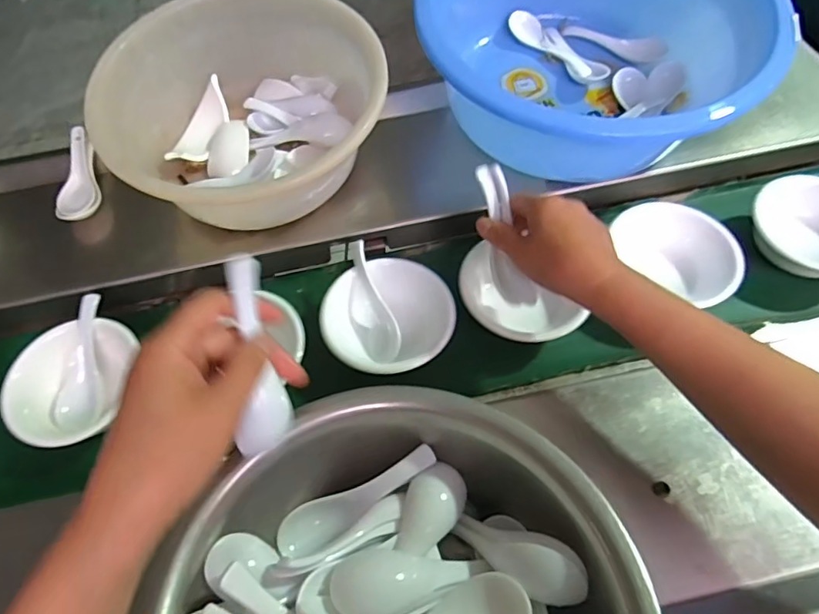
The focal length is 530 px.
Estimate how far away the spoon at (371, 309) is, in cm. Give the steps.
Edges: (351, 243), (398, 355)
Actual size across the view ~ 11.1 cm
Size in pixels = sqrt((398 - 351)**2 + (355 - 243)**2) = 121 px
Distance = focal length * actual size / size in pixels = 530 * 11.1 / 121 = 48.6 cm
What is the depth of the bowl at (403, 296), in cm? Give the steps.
Edges: (319, 315), (456, 315)
Actual size across the view ~ 12.4 cm
Size in pixels = 456 - 319 = 137 px
Distance = focal length * actual size / size in pixels = 530 * 12.4 / 137 = 48.0 cm
